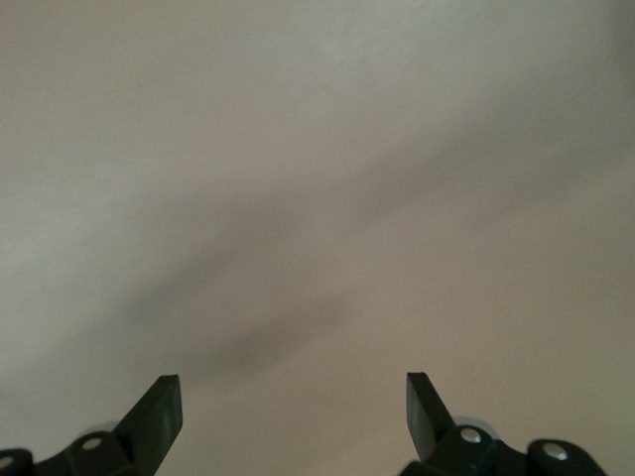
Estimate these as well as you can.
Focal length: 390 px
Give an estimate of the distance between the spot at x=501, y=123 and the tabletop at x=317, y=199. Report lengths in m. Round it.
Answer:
0.15 m
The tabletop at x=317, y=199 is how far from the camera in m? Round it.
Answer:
0.29 m
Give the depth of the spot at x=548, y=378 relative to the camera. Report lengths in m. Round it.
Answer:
0.35 m
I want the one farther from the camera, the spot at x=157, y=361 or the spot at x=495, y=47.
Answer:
the spot at x=157, y=361
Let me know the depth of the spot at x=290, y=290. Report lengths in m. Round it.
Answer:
0.31 m
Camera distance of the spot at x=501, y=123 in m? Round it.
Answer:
0.28 m
